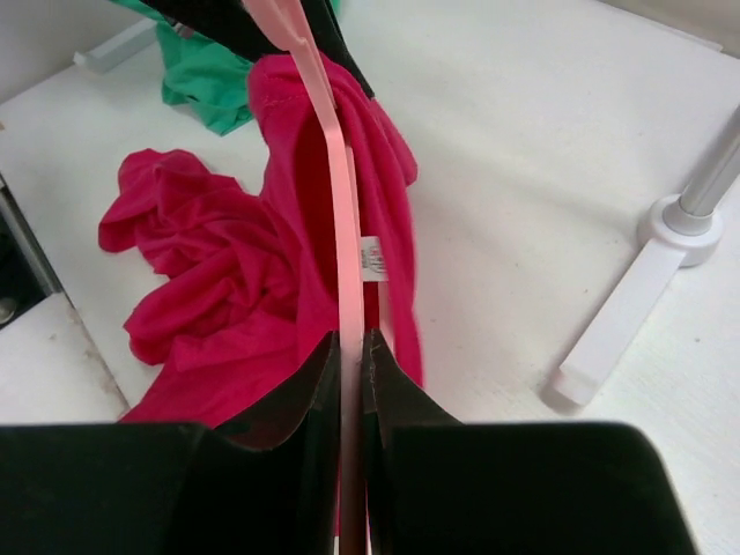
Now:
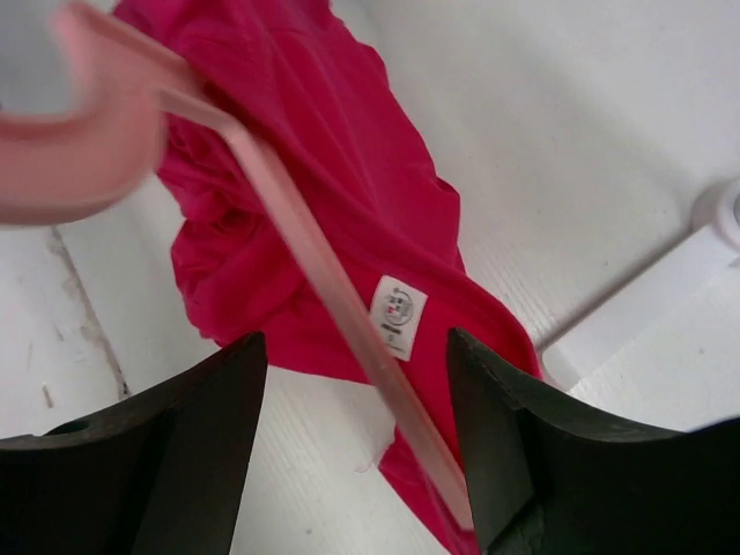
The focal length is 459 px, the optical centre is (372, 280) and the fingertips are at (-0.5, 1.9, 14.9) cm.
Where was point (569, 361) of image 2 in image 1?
[583, 371]
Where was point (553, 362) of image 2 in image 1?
[568, 376]
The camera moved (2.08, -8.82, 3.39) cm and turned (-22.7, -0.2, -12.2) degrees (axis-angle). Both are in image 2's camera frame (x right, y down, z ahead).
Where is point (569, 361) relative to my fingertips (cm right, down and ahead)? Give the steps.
Same point in image 1: (583, 371)
Lens distortion: small
With the camera's turn undone = (583, 371) rotated by (22.7, 0.2, 12.2) degrees = (577, 231)
Shift in y = 231 - 361 = -130 px
Pixels from centre = 231 - 280 = -49 px
Depth = (focal length * move down - pixels from centre * move ahead) / shift = (459 * (-8.82) - (-49) * 3.39) / (-130) = (-4048.38 - (-166.11)) / (-130) = -3882.27 / (-130) = 29.9 cm
Right of the camera = (x - centre x) * depth / focal length = (569 - 372) * 29.9 / 459 = 12.8 cm
Down from the camera = (y - centre y) * depth / focal length = (361 - 280) * 29.9 / 459 = 5.3 cm
Offset = (right, down, depth) - fingertips = (12.8, 5.3, 29.9) - (-0.5, 1.9, 14.9) = (13.3, 3.4, 15.0) cm
Is that point where the fingertips would close? no
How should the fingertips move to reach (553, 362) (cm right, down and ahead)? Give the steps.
Same point in image 1: (568, 376)
Lens distortion: small
With the camera's turn undone = (568, 376) rotated by (22.7, 0.2, 12.2) degrees = (561, 232)
Shift in y = 232 - 362 = -130 px
Pixels from centre = 232 - 280 = -48 px
Depth = (focal length * move down - pixels from centre * move ahead) / shift = (459 * (-8.82) - (-48) * 3.39) / (-130) = (-4048.38 - (-162.72)) / (-130) = -3885.66 / (-130) = 29.9 cm
Right of the camera = (x - centre x) * depth / focal length = (553 - 372) * 29.9 / 459 = 11.8 cm
Down from the camera = (y - centre y) * depth / focal length = (362 - 280) * 29.9 / 459 = 5.3 cm
Offset = (right, down, depth) - fingertips = (11.8, 5.3, 29.9) - (-0.5, 1.9, 14.9) = (12.3, 3.4, 15.0) cm
Is that point where the fingertips would close? no
